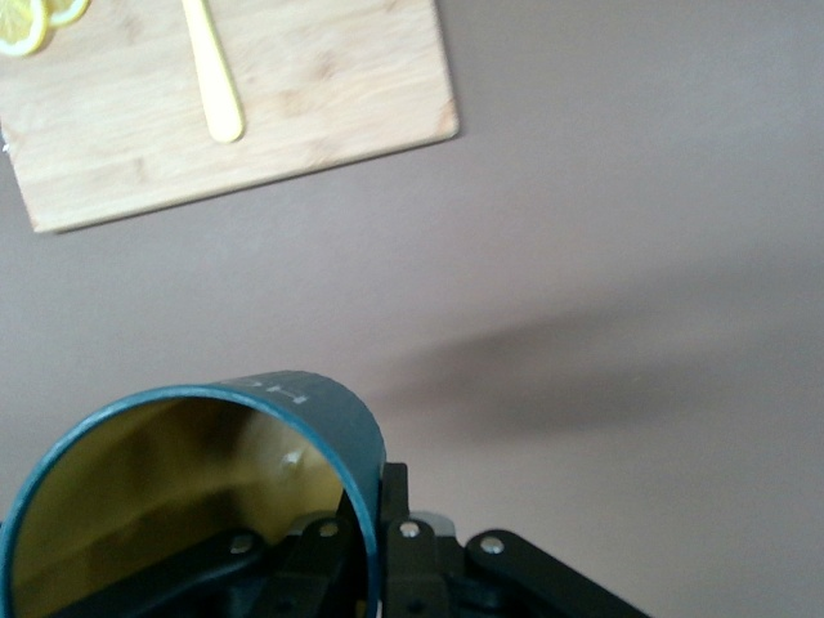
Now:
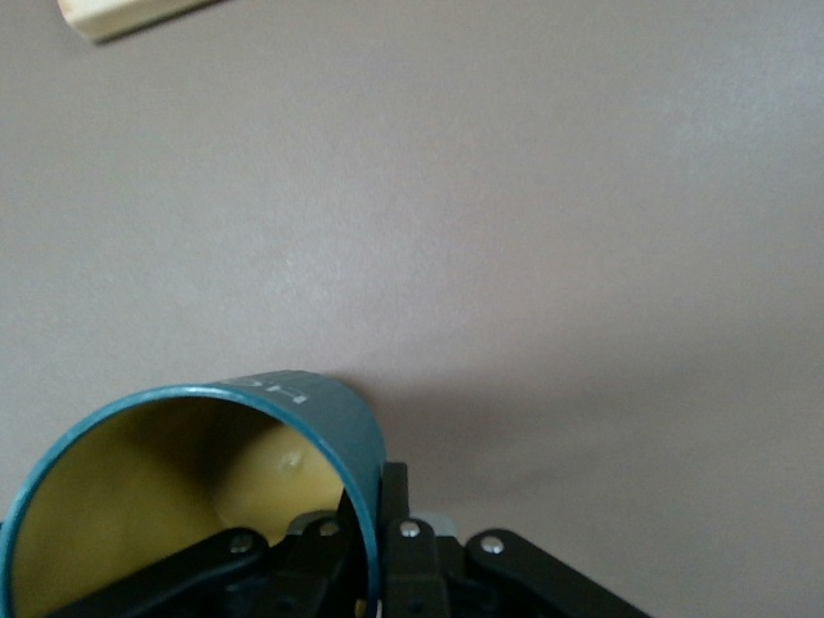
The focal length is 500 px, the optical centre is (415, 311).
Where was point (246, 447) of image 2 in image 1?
moved
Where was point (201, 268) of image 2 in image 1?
[109, 372]
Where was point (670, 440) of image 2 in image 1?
hidden
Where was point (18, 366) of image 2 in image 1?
[7, 410]
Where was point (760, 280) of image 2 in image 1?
[418, 426]
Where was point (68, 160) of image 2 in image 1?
[33, 297]
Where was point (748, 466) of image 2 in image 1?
hidden
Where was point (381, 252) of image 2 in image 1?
[209, 379]
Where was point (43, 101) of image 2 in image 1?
[18, 259]
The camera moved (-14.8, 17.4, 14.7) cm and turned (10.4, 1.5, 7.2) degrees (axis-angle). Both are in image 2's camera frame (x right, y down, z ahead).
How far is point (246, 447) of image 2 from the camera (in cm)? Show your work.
In image 1: it moved, so can't triangulate
Depth ≈ 20.0 cm
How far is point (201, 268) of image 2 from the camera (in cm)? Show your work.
In image 1: (109, 372)
Lens distortion: small
Without the rotation = (109, 372) rotated by (-10.4, -1.5, -7.2) degrees = (92, 511)
Shift in y = 511 − 268 = 243 px
Pixels from centre = 511 − 311 = 200 px
Depth = (focal length × move down − pixels from centre × move ahead) / shift = (500 × 17.4 − 200 × 14.7) / 243 = (8700 − 2940) / 243 = 5760 / 243 = 23.7 cm
